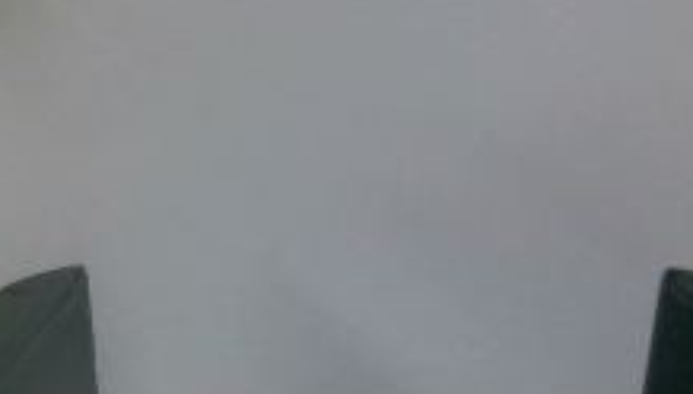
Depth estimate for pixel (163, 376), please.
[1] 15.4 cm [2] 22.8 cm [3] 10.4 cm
[1]
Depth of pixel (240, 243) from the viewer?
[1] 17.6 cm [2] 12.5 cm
[1]
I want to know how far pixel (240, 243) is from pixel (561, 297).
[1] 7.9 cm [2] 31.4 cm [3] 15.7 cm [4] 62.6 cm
[1]
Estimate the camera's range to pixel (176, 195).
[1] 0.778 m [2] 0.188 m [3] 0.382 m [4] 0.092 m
[2]
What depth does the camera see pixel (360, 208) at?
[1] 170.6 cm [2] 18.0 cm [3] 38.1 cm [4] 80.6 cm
[2]
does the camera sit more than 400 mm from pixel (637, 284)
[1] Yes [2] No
[2]
